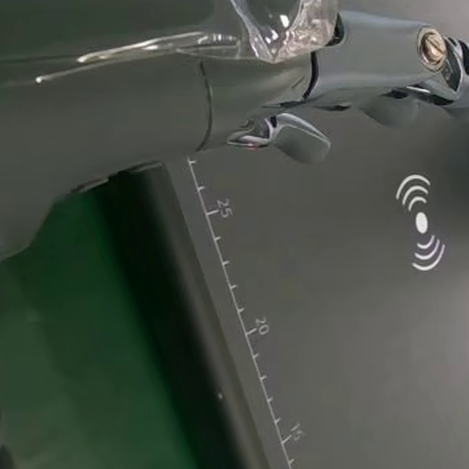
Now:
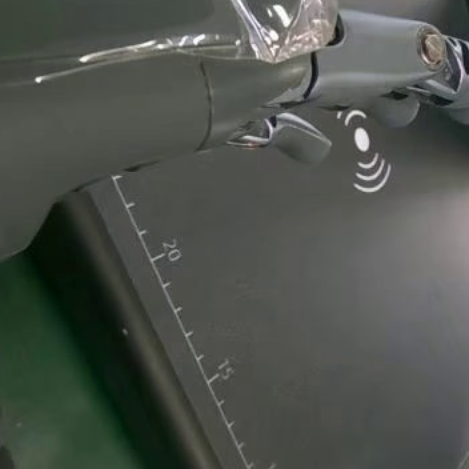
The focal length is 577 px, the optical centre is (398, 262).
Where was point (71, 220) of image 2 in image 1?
[188, 299]
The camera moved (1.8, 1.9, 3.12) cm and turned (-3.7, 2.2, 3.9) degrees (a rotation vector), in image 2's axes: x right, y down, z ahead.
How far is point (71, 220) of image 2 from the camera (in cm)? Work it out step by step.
In image 1: (188, 299)
Lens distortion: small
With the camera's turn undone = (188, 299) rotated by (3.7, -2.2, -3.9) degrees = (165, 277)
Parallax in x = 165 - 71 = 94 px
Pixels from centre = 165 - 398 = -233 px
Depth = (focal length * move right - pixels from centre * move ahead) / parallax = (577 * 1.8 - (-233) * 3.12) / 94 = (1038.6 - (-726.96)) / 94 = 1765.56 / 94 = 18.8 cm
